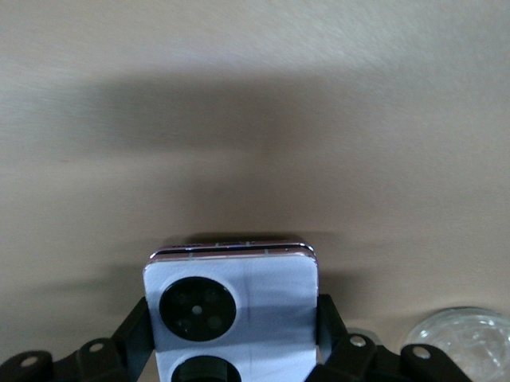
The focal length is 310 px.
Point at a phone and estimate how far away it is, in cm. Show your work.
Position in the image: (230, 313)
Endpoints: (150, 311), (315, 311)
Span in pixels = 315 - 150 = 165 px
Real span ≈ 7.1 cm
Distance from the camera = focal length · real span / span in pixels = 310 · 7.1 / 165 = 13.3 cm
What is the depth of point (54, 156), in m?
0.135
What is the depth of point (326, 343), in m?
0.125
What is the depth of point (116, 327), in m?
0.166
